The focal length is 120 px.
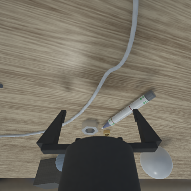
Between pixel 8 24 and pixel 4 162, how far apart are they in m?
0.358

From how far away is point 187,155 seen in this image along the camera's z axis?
13.29 inches

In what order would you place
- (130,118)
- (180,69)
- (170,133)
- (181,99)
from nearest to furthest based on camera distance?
(180,69)
(181,99)
(130,118)
(170,133)

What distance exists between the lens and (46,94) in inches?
6.50

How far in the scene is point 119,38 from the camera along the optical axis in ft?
0.381

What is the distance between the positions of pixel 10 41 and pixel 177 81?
0.641 feet

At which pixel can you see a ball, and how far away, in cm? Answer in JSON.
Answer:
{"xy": [157, 163], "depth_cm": 23.1}

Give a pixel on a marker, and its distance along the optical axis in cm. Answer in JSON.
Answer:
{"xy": [129, 108], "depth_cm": 17.4}

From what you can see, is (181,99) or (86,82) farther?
(181,99)

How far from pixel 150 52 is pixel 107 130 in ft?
0.514

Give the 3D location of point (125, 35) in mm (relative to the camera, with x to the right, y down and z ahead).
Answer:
(29, -58, 114)

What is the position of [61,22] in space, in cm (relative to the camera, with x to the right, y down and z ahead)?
(-3.0, -6.4, 10.7)

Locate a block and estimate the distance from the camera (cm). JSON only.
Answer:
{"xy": [47, 174], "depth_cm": 28.9}

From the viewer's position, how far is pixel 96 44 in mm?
121

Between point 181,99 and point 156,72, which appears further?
point 181,99

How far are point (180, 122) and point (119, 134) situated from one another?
117 mm

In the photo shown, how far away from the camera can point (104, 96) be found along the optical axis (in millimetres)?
170

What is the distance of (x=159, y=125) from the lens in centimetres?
22.5

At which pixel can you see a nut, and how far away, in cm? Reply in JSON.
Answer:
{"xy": [90, 125], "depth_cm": 19.8}

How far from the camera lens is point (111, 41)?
0.387ft

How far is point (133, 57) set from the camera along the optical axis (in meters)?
0.130
